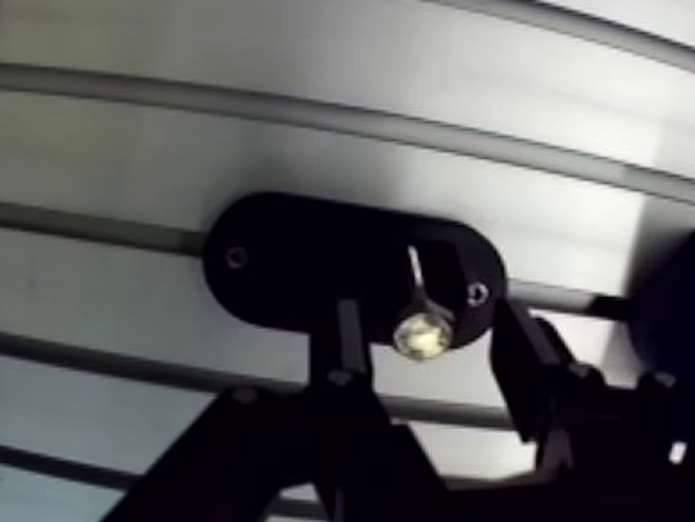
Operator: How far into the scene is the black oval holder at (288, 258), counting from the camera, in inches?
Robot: 8.9 in
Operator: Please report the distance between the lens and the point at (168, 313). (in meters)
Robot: 0.238 m
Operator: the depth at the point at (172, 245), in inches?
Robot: 9.4 in
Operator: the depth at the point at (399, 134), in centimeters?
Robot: 23.5 cm
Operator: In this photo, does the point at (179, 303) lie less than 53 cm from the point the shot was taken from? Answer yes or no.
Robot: Yes
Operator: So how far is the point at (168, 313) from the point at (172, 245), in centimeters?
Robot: 2.4 cm
